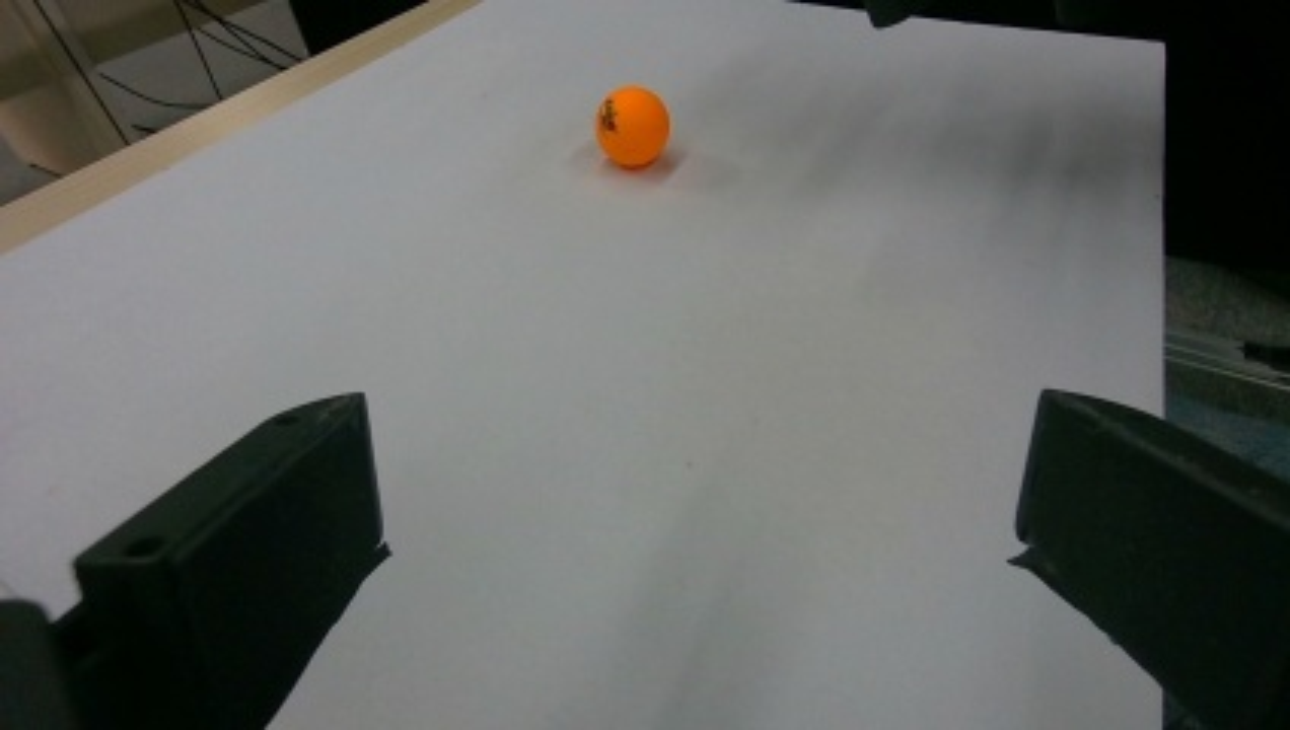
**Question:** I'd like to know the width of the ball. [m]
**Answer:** Approx. 0.039 metres

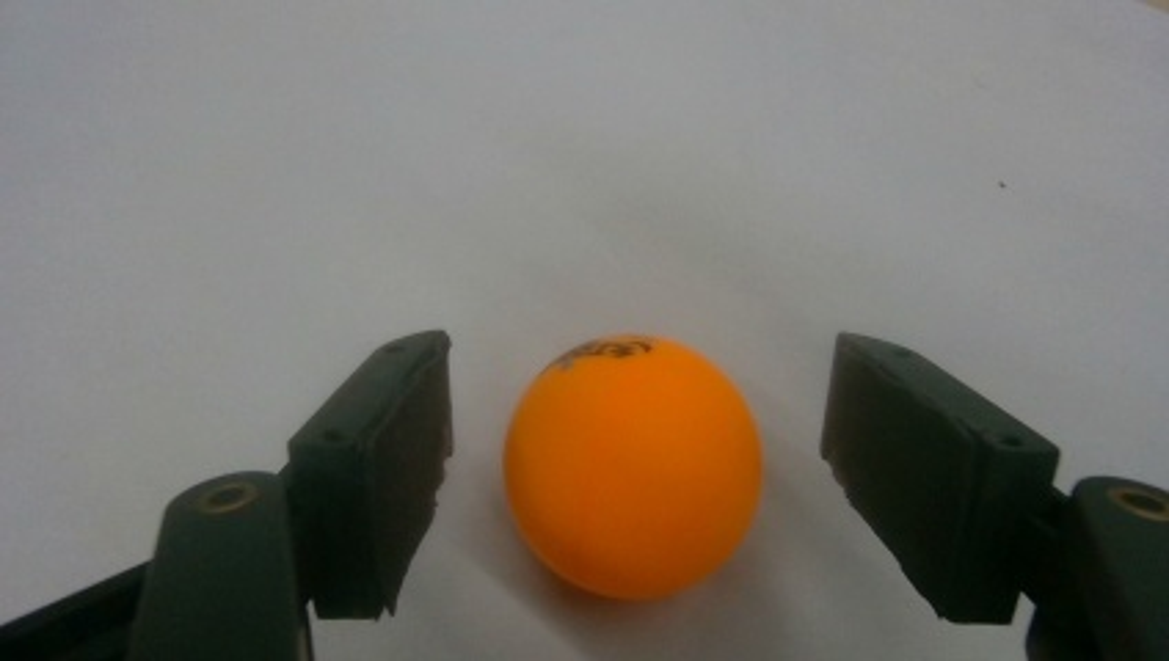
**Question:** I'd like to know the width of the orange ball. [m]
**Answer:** Approx. 0.039 metres

